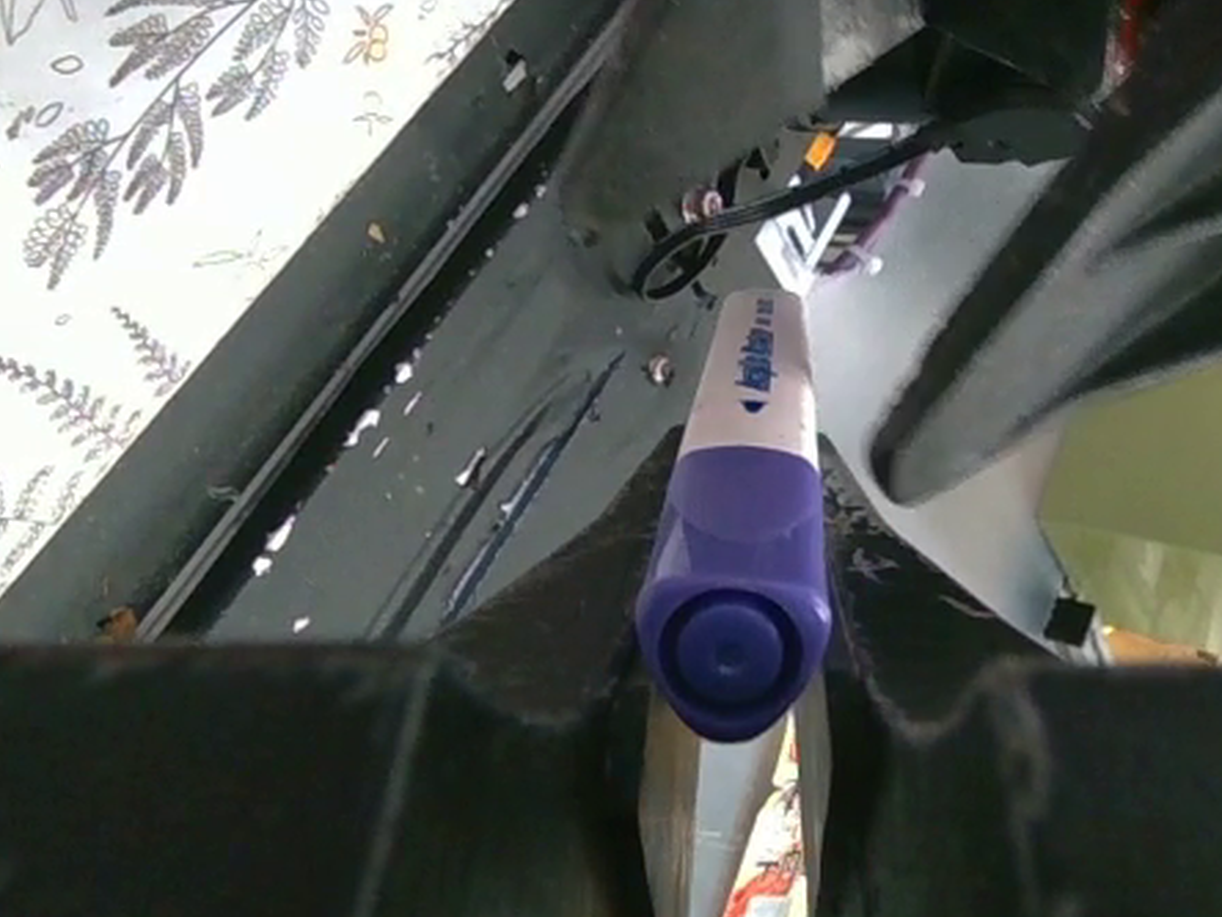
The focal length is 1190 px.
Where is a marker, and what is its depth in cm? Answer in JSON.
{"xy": [736, 587], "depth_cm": 8.9}
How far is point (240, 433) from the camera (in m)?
0.280
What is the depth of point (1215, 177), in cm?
13.9
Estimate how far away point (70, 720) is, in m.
0.033
